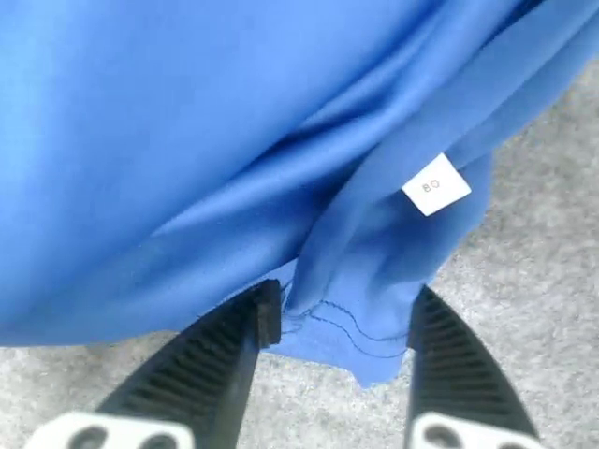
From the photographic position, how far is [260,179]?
0.102 metres

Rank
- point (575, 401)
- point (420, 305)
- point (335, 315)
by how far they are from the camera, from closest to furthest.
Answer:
point (420, 305) → point (335, 315) → point (575, 401)

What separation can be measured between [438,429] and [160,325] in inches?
3.83

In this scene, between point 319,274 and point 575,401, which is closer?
point 319,274

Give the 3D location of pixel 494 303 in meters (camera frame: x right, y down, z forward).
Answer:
(0.067, 0.028, 0.153)

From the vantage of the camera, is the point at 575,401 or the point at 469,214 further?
the point at 575,401

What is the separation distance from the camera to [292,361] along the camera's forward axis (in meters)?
0.167

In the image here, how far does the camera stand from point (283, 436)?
0.183 metres

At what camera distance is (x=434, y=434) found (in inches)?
2.93

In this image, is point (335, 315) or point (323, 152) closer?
point (323, 152)

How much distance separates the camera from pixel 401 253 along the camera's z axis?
133mm

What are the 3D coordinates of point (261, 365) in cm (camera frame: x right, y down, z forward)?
(-1.9, 5.6, 16.8)

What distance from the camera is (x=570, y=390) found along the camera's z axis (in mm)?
169

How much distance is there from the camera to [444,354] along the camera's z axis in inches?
3.77

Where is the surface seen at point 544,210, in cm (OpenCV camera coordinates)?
(7.7, -0.5, 13.7)

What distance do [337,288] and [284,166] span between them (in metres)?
0.055

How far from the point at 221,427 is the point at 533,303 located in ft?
0.395

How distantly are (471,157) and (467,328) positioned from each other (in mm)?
48

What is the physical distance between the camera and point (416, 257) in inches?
5.19

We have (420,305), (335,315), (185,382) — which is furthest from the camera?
(335,315)

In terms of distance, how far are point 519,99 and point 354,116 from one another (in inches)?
1.95

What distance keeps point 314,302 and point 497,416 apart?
2.82 inches

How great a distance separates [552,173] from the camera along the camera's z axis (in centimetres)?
13.2
